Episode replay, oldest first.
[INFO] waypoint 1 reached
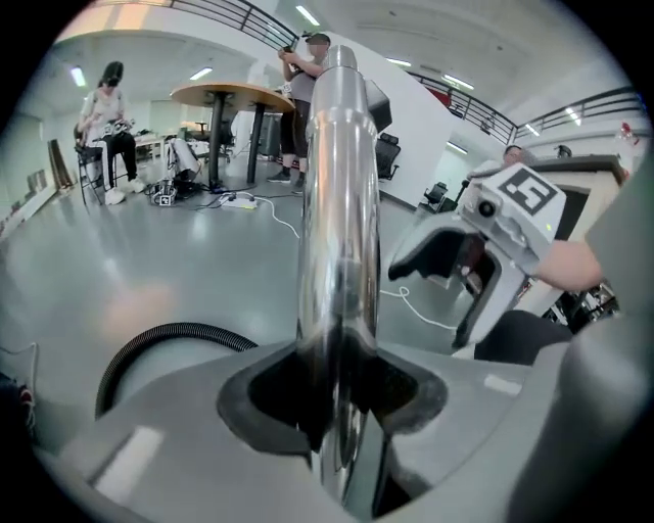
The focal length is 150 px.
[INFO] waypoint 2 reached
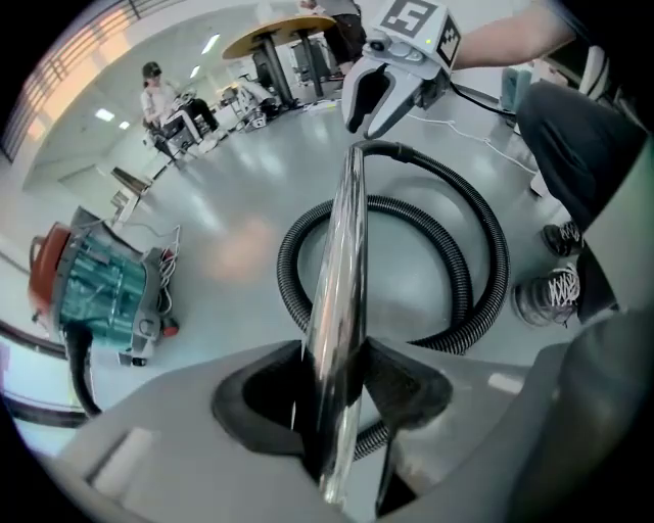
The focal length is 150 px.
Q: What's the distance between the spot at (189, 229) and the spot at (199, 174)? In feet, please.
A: 2 ft
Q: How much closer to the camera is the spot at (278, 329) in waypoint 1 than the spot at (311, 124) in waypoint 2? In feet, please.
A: 1 ft
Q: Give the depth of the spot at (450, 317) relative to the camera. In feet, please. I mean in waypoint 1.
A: 2 ft
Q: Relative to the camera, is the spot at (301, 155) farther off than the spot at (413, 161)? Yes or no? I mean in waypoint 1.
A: No
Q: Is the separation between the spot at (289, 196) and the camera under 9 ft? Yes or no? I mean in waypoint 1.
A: Yes
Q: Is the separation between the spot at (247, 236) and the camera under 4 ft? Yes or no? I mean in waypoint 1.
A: Yes
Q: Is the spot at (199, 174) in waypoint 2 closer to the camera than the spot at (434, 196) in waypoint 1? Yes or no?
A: Yes
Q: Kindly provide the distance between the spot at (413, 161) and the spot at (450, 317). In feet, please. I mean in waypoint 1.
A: 10 ft
